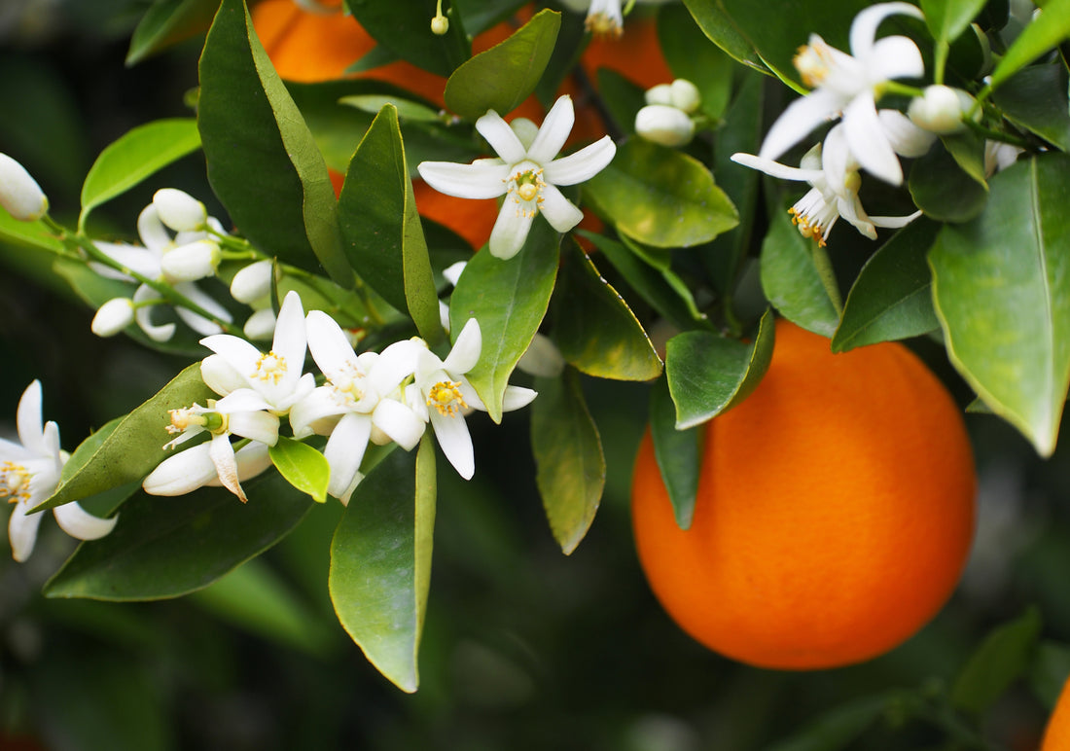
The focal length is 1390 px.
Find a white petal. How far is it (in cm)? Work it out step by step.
Position in the image: (466, 179)
Endpoints: (419, 174), (507, 181)
Apparent size = √((507 − 419)² + (181 − 174)²) = 88 px
True size ≈ 1.8 cm
Distance from the camera = focal length × true size / apparent size = 1390 × 1.8 / 88 = 28.4 cm
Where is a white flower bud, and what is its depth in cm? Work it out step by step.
Position in the image: (941, 109)
Endpoints: (907, 113), (980, 111)
Apparent size = √((980 − 907)² + (113 − 111)²) = 73 px
True size ≈ 1.3 cm
Distance from the camera = focal length × true size / apparent size = 1390 × 1.3 / 73 = 24.8 cm
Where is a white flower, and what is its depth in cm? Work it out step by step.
Position in the image: (523, 174)
Endpoints: (440, 192), (616, 145)
Apparent size = √((616 − 440)² + (192 − 145)²) = 182 px
True size ≈ 3.8 cm
Distance from the camera = focal length × true size / apparent size = 1390 × 3.8 / 182 = 29.0 cm
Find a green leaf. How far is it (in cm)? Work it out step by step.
Position in the image: (180, 543)
Endpoints: (45, 590), (306, 497)
Apparent size = √((306 − 45)² + (590 − 497)²) = 277 px
True size ≈ 6.0 cm
Distance from the camera = focal length × true size / apparent size = 1390 × 6.0 / 277 = 30.1 cm
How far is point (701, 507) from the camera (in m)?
0.317
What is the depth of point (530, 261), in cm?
29.3
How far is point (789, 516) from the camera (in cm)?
30.8
